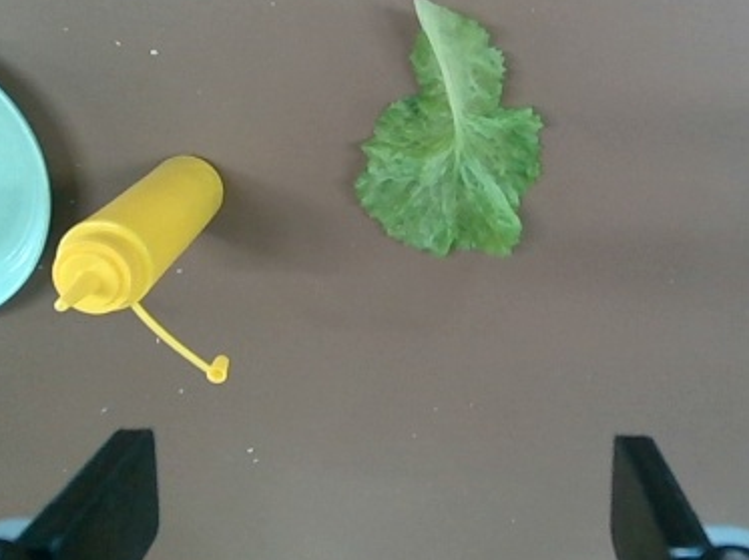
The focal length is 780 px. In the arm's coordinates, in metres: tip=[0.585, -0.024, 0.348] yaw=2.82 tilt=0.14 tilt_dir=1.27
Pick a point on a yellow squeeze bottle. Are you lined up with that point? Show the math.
Yellow squeeze bottle: at (119, 251)
Spot straight below the gripper: (418, 130)
Offset right in the picture ≈ -0.141 m
Offset up in the picture ≈ -0.029 m
Picture right, in the arm's axes = (cos(yaw), sin(yaw)) = (cos(2.82), sin(2.82)) = (-0.949, 0.316)
Picture up, in the arm's axes = (-sin(yaw), cos(yaw)) = (-0.316, -0.949)
Move = offset right · picture right + offset up · picture up = -0.141 · (-0.949, 0.316) + (-0.029) · (-0.316, -0.949) = (0.143, -0.017) m
Goal = tip + move = (0.585, -0.024) + (0.143, -0.017) = (0.728, -0.041) m
Distance to move = √(0.143² + (-0.017)²) = 0.144 m
Lined up (within 0.02 m)? 0.144 ≥ 0.02, so no
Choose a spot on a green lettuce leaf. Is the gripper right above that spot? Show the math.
Green lettuce leaf: at (452, 157)
Spot straight below the gripper: (418, 130)
Offset right in the picture ≈ 0.021 m
Offset up in the picture ≈ -0.015 m
Picture right, in the arm's axes = (cos(yaw), sin(yaw)) = (cos(2.82), sin(2.82)) = (-0.949, 0.316)
Picture up, in the arm's axes = (-sin(yaw), cos(yaw)) = (-0.316, -0.949)
Move = offset right · picture right + offset up · picture up = 0.021 · (-0.949, 0.316) + (-0.015) · (-0.316, -0.949) = (-0.015, 0.021) m
Goal = tip + move = (0.585, -0.024) + (-0.015, 0.021) = (0.570, -0.003) m
Distance to move = √((-0.015)² + 0.021²) = 0.026 m
Lined up (within 0.02 m)? 0.026 ≥ 0.02, so no
